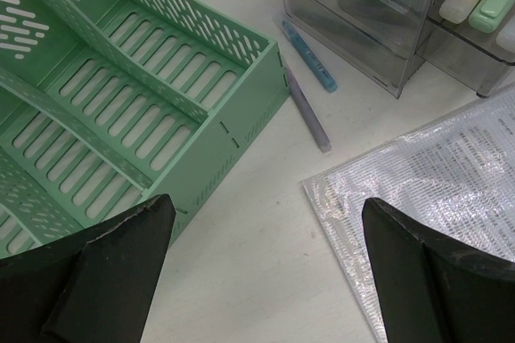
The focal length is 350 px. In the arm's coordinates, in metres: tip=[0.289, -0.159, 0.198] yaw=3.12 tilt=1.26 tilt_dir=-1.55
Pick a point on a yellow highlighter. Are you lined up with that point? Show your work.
Yellow highlighter: pixel (461, 1)
Going straight down, the gripper lands at: (300, 257)
Gap right in the image ≈ 0.147 m
Gap up in the image ≈ 0.199 m
Image right, in the arm's axes = (cos(yaw), sin(yaw)) = (cos(3.12), sin(3.12)) = (-1.000, 0.022)
Image up, in the arm's axes = (-sin(yaw), cos(yaw)) = (-0.022, -1.000)
Move = gap right * image right + gap up * image up = 0.147 * (-1.000, 0.022) + 0.199 * (-0.022, -1.000) = (-0.151, -0.196) m
Goal = tip + move = (0.289, -0.159) + (-0.151, -0.196) = (0.138, -0.355) m
Distance to move = sqrt((-0.151)^2 + (-0.196)^2) = 0.247 m
Lined up (within 0.02 m)? 0.247 >= 0.02, so no
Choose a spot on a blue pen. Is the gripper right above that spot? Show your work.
Blue pen: pixel (307, 55)
Going straight down, the gripper lands at: (300, 257)
Gap right in the image ≈ 0.012 m
Gap up in the image ≈ 0.209 m
Image right, in the arm's axes = (cos(yaw), sin(yaw)) = (cos(3.12), sin(3.12)) = (-1.000, 0.022)
Image up, in the arm's axes = (-sin(yaw), cos(yaw)) = (-0.022, -1.000)
Move = gap right * image right + gap up * image up = 0.012 * (-1.000, 0.022) + 0.209 * (-0.022, -1.000) = (-0.017, -0.209) m
Goal = tip + move = (0.289, -0.159) + (-0.017, -0.209) = (0.272, -0.368) m
Distance to move = sqrt((-0.017)^2 + (-0.209)^2) = 0.210 m
Lined up (within 0.02 m)? 0.210 >= 0.02, so no
